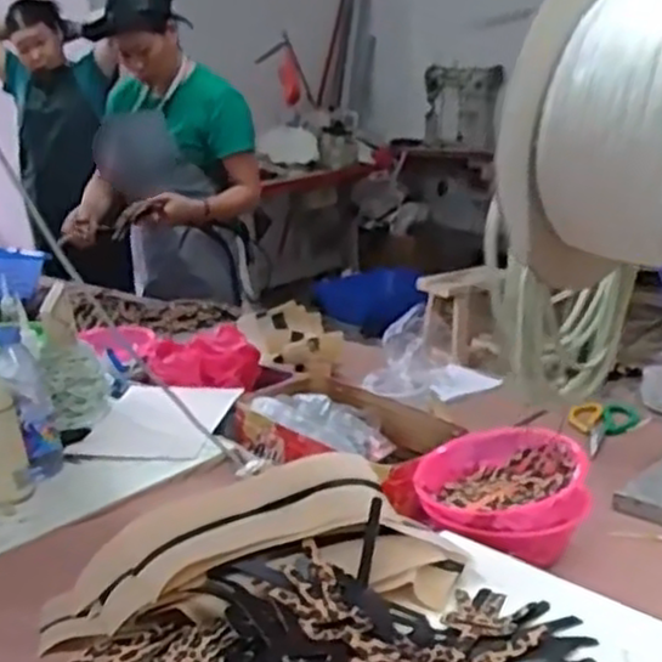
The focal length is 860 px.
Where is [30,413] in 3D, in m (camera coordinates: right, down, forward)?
(-0.385, 0.107, 1.075)

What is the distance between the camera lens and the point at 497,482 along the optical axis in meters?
1.037

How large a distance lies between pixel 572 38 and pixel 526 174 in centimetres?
3.2

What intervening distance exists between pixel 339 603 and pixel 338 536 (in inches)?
3.08

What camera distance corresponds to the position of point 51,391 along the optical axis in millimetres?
1151

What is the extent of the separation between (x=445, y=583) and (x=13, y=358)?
599 millimetres

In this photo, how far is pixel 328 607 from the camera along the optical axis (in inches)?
28.21

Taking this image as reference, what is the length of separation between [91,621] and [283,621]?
0.728 ft

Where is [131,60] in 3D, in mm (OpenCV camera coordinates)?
(-460, -599, 2051)

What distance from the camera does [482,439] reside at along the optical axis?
1.095 metres

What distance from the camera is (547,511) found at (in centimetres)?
93.6

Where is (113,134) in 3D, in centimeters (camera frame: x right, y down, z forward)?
(-57.5, -49.9, 232.4)

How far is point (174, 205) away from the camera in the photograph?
2.088 m

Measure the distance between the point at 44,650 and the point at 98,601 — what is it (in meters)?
0.068

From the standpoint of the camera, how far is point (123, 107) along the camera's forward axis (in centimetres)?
240.8

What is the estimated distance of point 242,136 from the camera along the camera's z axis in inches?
86.44

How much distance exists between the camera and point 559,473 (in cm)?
101.1

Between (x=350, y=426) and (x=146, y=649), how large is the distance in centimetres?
55.4
